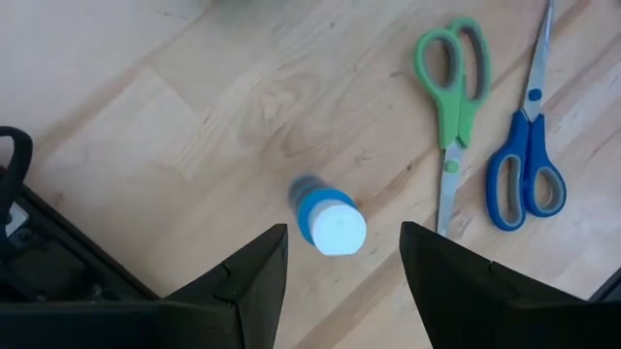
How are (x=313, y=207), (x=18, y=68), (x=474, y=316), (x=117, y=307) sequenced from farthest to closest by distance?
(x=18, y=68) → (x=313, y=207) → (x=474, y=316) → (x=117, y=307)

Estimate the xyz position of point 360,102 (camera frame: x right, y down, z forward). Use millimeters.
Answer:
(37, -59, 245)

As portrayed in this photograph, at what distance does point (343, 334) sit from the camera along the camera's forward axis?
0.878 feet

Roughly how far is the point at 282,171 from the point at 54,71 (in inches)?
6.56

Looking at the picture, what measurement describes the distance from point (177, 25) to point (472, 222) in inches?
11.09

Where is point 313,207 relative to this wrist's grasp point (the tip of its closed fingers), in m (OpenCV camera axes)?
(-0.010, -0.003, 0.053)

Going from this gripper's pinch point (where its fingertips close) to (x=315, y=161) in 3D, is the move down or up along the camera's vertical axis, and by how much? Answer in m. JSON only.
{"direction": "up", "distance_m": 0.032}

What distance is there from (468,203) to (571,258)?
0.129 metres

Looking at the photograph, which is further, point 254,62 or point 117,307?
point 254,62

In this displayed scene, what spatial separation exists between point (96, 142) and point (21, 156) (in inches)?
1.69

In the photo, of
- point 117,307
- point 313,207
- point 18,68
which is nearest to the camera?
point 117,307

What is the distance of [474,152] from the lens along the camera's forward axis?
0.267 metres

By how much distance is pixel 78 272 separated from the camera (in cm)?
19.1

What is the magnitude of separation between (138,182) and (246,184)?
77 millimetres

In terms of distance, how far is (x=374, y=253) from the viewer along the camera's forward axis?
263mm

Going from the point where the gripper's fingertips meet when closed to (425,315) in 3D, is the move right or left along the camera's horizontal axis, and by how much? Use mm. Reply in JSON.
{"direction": "right", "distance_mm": 21}

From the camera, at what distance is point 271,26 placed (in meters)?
0.226

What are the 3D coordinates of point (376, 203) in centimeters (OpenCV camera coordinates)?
(5.2, 2.1, 25.8)

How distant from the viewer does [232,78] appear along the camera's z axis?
0.227 meters

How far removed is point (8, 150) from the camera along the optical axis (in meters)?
0.208

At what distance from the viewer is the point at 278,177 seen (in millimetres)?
241

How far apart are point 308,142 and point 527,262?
23.5cm

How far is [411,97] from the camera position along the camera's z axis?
0.824 feet

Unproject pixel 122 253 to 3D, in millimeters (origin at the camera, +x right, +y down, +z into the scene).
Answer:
(-140, 56, 229)

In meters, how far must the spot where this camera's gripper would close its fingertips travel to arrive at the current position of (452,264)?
0.043

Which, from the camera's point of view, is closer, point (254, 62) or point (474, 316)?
point (474, 316)

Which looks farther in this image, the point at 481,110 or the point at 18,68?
the point at 481,110
